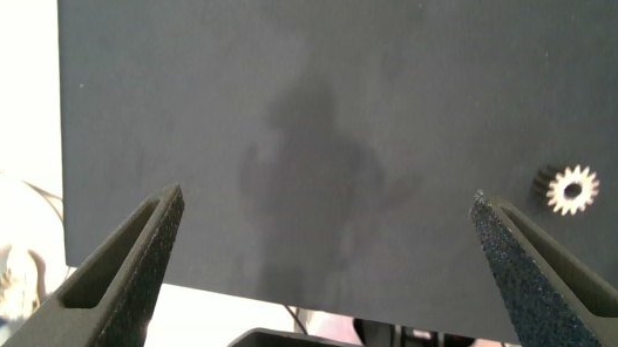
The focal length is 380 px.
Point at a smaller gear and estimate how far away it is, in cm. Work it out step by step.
Position in the image: (568, 185)
Edges: (565, 167), (567, 213)
Size in the image = sqrt((567 - 565)^2 + (213 - 167)^2) = 46 px
Actual size: about 4.1 cm
Distance = focal length * actual size / size in the image = 380 * 4.1 / 46 = 33.9 cm
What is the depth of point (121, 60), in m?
0.333
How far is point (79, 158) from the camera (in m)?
0.362
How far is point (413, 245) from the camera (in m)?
0.373
